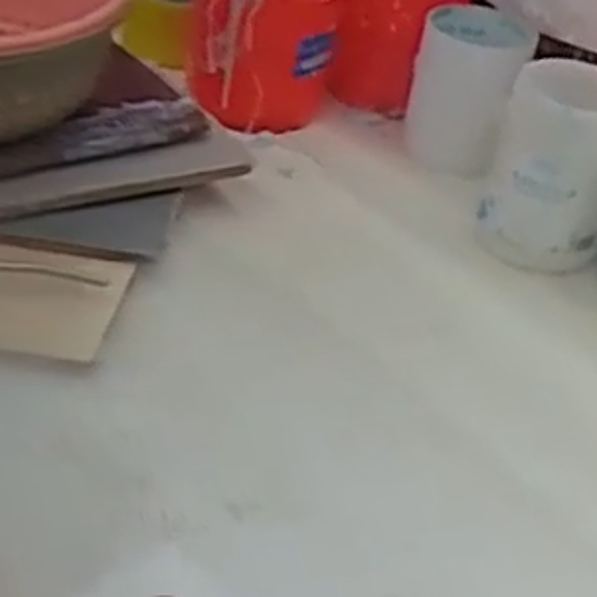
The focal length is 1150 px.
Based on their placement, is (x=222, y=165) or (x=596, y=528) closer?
(x=596, y=528)

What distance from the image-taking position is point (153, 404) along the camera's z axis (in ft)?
1.98

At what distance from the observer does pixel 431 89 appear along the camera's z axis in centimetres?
86.7

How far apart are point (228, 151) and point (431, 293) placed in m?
0.17

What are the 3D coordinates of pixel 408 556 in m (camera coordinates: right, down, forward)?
(0.052, 0.123, 0.547)

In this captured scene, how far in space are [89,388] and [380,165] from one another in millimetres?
343

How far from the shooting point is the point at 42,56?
2.092 feet

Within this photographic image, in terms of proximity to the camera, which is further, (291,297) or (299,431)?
(291,297)

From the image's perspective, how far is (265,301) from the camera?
70.8 centimetres

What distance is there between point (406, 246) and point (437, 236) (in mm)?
25

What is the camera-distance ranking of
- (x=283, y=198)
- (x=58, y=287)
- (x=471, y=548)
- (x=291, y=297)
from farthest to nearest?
(x=283, y=198) → (x=291, y=297) → (x=58, y=287) → (x=471, y=548)

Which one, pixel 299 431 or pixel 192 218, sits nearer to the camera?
pixel 299 431

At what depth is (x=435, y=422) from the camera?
2.131 ft

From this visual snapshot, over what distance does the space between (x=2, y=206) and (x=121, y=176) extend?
0.08 metres

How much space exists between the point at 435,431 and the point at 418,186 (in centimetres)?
25.8

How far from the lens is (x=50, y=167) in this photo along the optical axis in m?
0.72

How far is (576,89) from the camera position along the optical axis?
733 mm

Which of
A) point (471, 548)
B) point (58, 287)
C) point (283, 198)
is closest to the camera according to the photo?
point (471, 548)

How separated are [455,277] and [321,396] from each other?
0.527 feet

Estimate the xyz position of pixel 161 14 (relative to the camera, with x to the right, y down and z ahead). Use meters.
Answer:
(-0.109, -0.226, 0.911)

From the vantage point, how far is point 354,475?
595 millimetres

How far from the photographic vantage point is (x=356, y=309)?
2.363 ft

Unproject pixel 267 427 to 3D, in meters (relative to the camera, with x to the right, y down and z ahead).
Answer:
(-0.016, 0.069, 0.607)
